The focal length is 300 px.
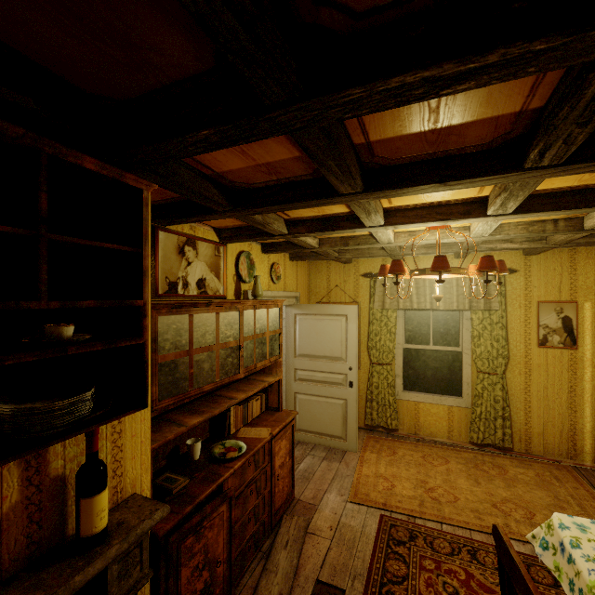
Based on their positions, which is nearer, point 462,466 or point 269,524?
point 269,524

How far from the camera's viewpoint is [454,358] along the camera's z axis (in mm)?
4574

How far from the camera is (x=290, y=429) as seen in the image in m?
3.21

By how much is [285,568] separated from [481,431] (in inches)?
129

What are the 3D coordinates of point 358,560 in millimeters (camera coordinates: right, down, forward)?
(517, 2228, 2523)

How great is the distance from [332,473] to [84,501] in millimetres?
3224

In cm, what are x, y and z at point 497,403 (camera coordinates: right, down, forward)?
(281, 148, 417)

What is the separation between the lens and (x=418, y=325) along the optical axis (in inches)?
188

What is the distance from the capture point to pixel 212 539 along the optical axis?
1.95 meters

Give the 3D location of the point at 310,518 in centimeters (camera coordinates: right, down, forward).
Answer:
(14, 223, 300)

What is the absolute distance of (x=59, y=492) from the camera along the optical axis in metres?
1.20

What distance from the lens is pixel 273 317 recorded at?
3.16 m

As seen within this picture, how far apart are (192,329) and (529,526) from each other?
12.0 feet

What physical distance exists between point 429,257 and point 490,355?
165 cm

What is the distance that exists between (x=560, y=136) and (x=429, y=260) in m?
3.71

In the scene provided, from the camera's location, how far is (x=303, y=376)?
14.8 ft

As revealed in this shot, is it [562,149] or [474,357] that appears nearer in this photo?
[562,149]

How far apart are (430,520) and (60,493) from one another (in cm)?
323

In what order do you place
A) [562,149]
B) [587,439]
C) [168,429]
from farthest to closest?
[587,439] > [168,429] > [562,149]

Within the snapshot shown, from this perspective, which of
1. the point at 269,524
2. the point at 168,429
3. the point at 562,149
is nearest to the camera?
the point at 562,149

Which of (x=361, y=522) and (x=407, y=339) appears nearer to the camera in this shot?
(x=361, y=522)

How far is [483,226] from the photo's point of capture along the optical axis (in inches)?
96.6

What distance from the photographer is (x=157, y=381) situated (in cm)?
177
